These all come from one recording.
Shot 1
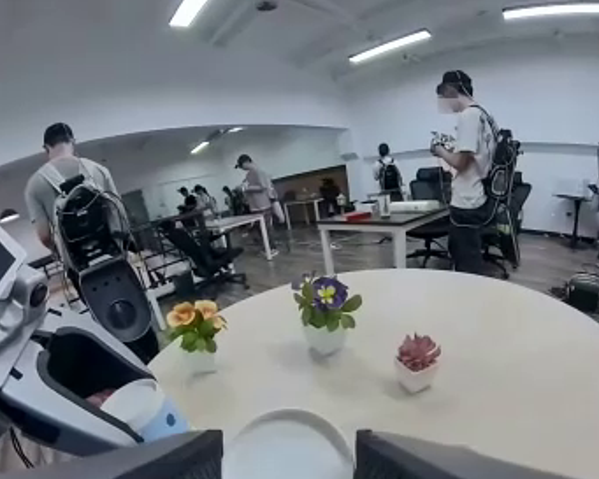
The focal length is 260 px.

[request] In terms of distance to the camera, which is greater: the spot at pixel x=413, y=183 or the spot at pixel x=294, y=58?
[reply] the spot at pixel x=294, y=58
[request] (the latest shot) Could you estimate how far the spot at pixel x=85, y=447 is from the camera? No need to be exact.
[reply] 0.1 m
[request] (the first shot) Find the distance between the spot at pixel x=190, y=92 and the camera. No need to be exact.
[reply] 3.4 m
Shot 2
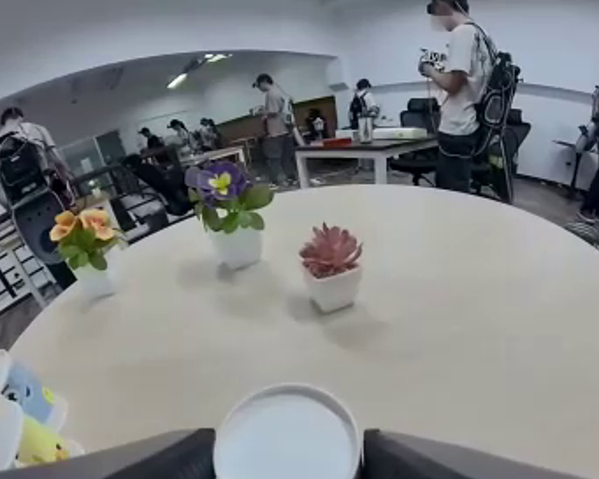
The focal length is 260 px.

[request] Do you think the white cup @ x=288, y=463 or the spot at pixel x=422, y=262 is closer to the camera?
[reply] the white cup @ x=288, y=463
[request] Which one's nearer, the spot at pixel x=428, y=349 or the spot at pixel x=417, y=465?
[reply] the spot at pixel x=417, y=465
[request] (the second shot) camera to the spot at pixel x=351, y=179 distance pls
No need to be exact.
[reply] 4.1 m
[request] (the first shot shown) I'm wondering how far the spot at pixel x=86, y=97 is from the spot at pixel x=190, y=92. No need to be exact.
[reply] 1.3 m
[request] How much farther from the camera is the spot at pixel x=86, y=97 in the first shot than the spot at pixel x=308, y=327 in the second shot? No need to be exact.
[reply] 2.3 m
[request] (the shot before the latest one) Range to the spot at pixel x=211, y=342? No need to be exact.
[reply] 0.4 m
